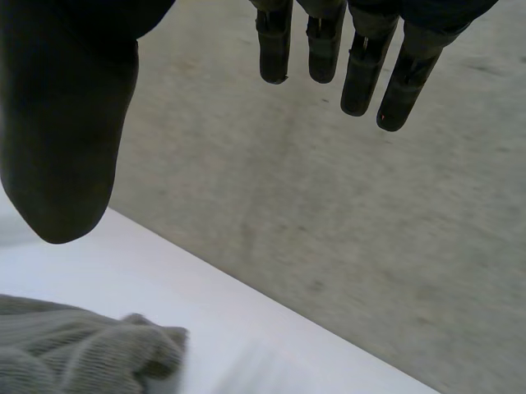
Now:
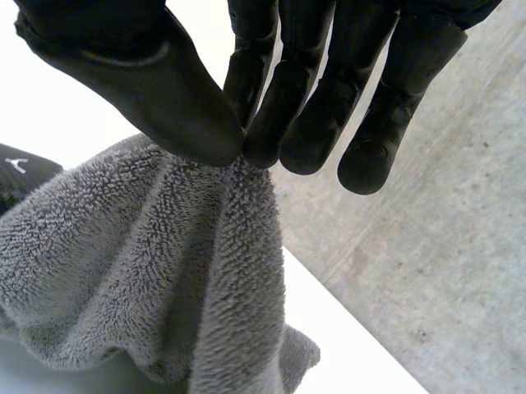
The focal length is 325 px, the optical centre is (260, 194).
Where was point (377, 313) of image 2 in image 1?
[276, 279]
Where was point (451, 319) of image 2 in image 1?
[336, 262]
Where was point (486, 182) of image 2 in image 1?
[333, 134]
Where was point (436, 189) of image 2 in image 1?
[296, 150]
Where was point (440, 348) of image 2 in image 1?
[333, 291]
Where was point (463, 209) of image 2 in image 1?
[322, 162]
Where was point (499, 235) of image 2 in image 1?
[353, 177]
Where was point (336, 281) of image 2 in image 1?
[232, 262]
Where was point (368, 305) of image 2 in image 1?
[266, 275]
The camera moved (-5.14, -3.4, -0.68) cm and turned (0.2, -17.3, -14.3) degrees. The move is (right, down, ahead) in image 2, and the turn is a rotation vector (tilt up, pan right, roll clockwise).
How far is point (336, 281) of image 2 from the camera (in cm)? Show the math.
Same point in image 1: (232, 262)
Lens distortion: small
With the camera's turn undone = (232, 262) rotated by (-0.2, 17.3, 14.3) degrees = (314, 267)
Shift in x = 314 - 336 = -22 px
Pixels from centre = 314 - 260 = 54 px
Depth = (focal length * move right - pixels from centre * move ahead) / shift = (325 * (-5.14) - 54 * (-0.68)) / (-22) = (-1670.5 - (-36.72)) / (-22) = -1633.78 / (-22) = 74.3 cm
